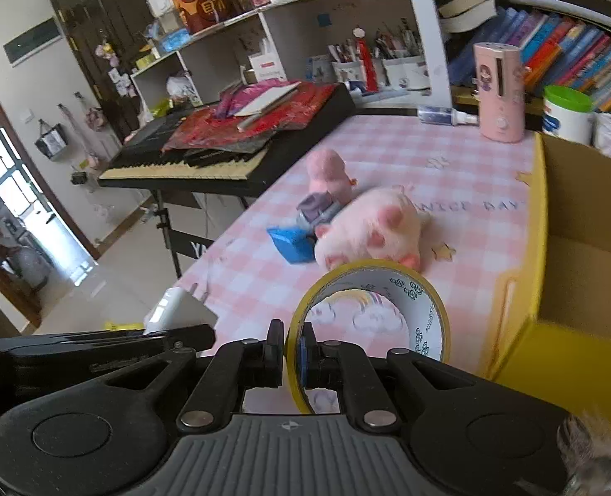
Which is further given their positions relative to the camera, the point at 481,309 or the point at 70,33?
the point at 70,33

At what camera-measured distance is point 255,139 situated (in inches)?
21.37

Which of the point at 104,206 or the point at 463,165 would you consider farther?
the point at 104,206

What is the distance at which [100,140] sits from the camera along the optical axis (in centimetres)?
194.2

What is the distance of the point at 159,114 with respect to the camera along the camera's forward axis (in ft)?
3.674

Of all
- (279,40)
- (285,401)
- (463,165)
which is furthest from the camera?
(279,40)

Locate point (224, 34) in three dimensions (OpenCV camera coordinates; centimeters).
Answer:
(-29.4, -81.4, 94.9)

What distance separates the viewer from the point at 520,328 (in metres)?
0.125

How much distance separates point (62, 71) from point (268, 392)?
2629 millimetres

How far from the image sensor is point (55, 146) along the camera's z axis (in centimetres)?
163.8

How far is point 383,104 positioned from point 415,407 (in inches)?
28.88

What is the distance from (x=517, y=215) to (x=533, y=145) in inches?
8.41

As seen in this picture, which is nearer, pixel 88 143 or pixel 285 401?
pixel 285 401

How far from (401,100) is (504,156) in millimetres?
344

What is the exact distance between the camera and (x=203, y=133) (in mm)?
674

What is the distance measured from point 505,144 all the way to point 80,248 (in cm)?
285.4

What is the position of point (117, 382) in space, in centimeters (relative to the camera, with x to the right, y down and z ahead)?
(-4.8, 3.4, 6.3)

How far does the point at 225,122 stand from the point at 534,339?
2.350 feet

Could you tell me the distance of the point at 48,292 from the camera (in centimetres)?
204.7

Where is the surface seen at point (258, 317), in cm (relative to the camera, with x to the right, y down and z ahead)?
(-4.9, 7.3, 31.7)

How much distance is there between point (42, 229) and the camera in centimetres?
193.8

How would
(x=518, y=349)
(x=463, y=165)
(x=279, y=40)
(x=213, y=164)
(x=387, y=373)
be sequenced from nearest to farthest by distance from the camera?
(x=387, y=373), (x=518, y=349), (x=463, y=165), (x=213, y=164), (x=279, y=40)

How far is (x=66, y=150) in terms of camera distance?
1.742 m
